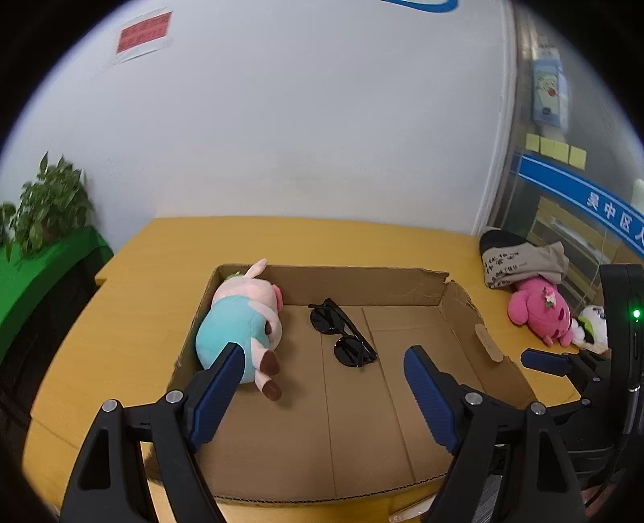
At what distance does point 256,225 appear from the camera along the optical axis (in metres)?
0.703

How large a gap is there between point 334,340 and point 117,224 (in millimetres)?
879

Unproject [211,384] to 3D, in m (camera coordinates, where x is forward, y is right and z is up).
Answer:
(0.078, -0.040, -0.038)

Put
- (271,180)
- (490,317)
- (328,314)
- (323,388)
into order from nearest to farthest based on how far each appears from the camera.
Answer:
(323,388) → (328,314) → (490,317) → (271,180)

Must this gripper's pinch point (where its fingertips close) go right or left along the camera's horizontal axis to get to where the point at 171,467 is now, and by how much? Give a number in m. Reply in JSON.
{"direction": "left", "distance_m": 0.039}

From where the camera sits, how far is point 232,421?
0.778 ft

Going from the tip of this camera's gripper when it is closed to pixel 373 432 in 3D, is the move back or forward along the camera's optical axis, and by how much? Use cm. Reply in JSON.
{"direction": "forward", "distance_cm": 11.8}

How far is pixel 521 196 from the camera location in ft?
2.383

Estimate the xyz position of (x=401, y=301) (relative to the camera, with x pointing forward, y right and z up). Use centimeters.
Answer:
(45.8, 15.3, -4.2)

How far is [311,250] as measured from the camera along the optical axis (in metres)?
0.613

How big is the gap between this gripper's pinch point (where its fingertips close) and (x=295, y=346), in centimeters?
23.1

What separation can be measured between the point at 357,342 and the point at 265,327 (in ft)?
0.468

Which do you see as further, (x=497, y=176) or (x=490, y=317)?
(x=497, y=176)

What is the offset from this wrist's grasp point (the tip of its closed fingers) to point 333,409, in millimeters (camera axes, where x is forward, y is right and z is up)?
(141, 14, -124)

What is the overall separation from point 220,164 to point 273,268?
1.528 ft

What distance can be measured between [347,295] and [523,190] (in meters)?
0.910

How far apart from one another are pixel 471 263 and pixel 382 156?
0.437 meters

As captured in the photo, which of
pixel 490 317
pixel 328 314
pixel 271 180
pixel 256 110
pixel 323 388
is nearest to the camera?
pixel 323 388

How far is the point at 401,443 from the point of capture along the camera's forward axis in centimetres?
23.6

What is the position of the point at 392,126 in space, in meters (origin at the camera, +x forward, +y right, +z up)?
(0.633, 0.216, 0.471)

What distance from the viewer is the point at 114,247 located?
2.338 feet

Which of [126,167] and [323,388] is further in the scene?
[126,167]

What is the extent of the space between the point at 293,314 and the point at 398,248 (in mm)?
418

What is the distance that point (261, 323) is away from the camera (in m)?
0.268

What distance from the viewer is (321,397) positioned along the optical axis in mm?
284

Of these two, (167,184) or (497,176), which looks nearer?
(167,184)

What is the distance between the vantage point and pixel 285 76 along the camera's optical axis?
1.669ft
